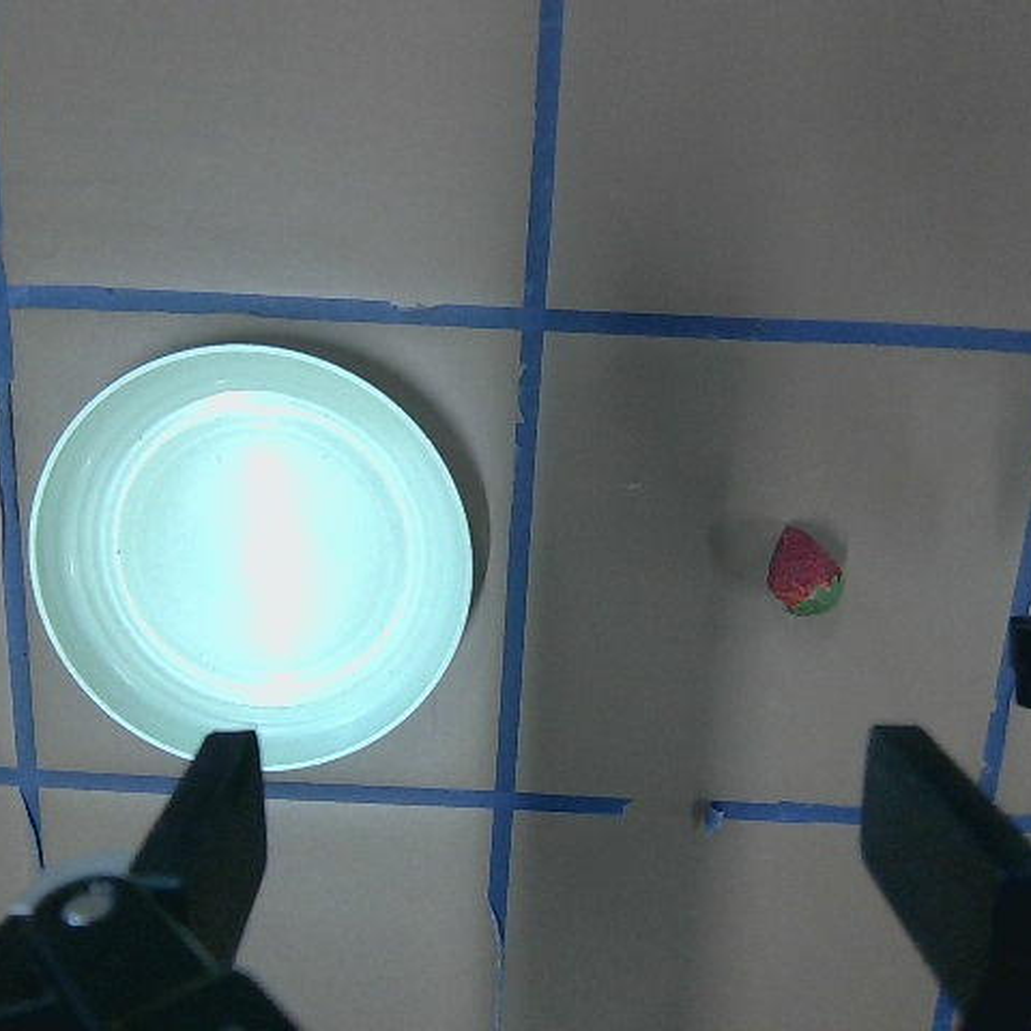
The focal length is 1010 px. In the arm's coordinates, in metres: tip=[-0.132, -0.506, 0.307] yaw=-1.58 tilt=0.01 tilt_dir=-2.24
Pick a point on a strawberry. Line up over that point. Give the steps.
Strawberry: at (804, 574)
Spot straight below the gripper: (525, 455)
Offset right in the picture ≈ 0.122 m
Offset up in the picture ≈ -0.051 m
Picture right, in the arm's axes = (cos(yaw), sin(yaw)) = (cos(-1.58), sin(-1.58)) = (-0.009, -1.000)
Picture up, in the arm's axes = (-sin(yaw), cos(yaw)) = (1.000, -0.009)
Move = offset right × picture right + offset up × picture up = 0.122 × (-0.009, -1.000) + (-0.051) × (1.000, -0.009) = (-0.052, -0.122) m
New position = tip + move = (-0.132, -0.506) + (-0.052, -0.122) = (-0.184, -0.628) m
Distance to move = √((-0.052)² + (-0.122)²) = 0.133 m
Lined up before the move (within 0.02 m)? 0.133 ≥ 0.02, so no
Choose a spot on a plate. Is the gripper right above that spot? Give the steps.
Plate: at (250, 548)
Spot straight below the gripper: (525, 455)
Offset right in the picture ≈ -0.128 m
Offset up in the picture ≈ -0.041 m
Picture right, in the arm's axes = (cos(yaw), sin(yaw)) = (cos(-1.58), sin(-1.58)) = (-0.009, -1.000)
Picture up, in the arm's axes = (-sin(yaw), cos(yaw)) = (1.000, -0.009)
Move = offset right × picture right + offset up × picture up = -0.128 × (-0.009, -1.000) + (-0.041) × (1.000, -0.009) = (-0.040, 0.128) m
New position = tip + move = (-0.132, -0.506) + (-0.040, 0.128) = (-0.172, -0.378) m
Distance to move = √((-0.040)² + 0.128²) = 0.134 m
Lined up (within 0.02 m)? 0.134 ≥ 0.02, so no
